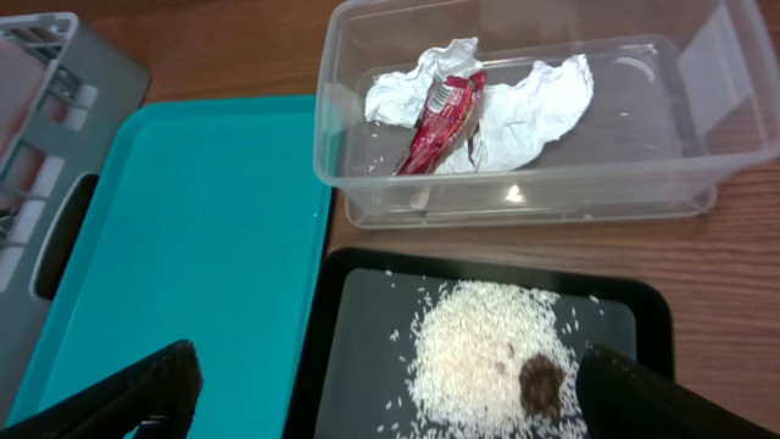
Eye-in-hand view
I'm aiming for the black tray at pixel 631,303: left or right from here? Right
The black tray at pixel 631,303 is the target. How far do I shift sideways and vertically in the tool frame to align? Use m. 0.191 m to the right and 0.117 m down
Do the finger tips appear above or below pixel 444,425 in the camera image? Above
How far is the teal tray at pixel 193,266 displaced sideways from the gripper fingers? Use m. 0.208 m to the left
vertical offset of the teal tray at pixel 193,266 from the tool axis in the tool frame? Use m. 0.150 m down
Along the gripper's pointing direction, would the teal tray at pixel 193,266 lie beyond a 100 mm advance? Yes
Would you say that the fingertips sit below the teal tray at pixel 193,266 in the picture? Yes
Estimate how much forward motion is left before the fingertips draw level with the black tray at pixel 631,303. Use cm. 18.2 cm
